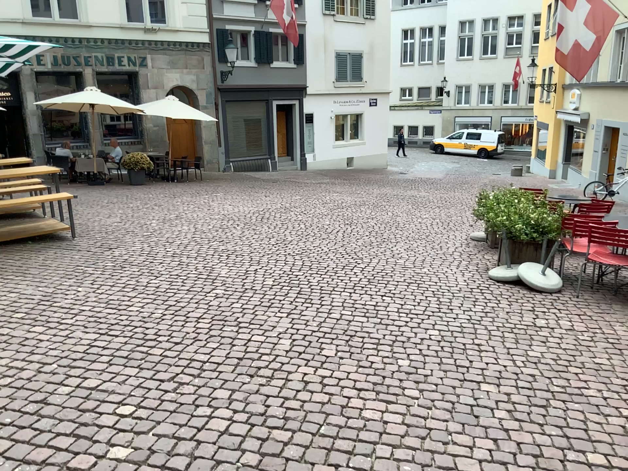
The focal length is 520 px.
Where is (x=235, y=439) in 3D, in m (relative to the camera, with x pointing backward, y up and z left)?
(-2.62, -1.02, 0.37)

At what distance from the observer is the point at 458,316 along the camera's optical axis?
4.71m

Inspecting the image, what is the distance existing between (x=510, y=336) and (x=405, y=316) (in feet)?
2.94

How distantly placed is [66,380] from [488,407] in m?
2.54

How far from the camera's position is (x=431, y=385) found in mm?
3316

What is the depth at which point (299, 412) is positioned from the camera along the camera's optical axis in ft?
9.59

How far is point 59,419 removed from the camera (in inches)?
108

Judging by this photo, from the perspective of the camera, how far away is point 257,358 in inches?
144

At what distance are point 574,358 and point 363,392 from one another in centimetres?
175

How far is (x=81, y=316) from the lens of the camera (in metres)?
4.40

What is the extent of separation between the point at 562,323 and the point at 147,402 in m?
3.54

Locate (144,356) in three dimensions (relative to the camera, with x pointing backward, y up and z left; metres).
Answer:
(-3.61, -0.83, 1.13)

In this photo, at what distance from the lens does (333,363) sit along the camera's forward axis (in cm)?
363

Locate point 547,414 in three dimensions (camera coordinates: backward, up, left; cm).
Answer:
(-299, -103, -137)

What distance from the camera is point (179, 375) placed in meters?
3.33

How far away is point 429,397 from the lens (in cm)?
314
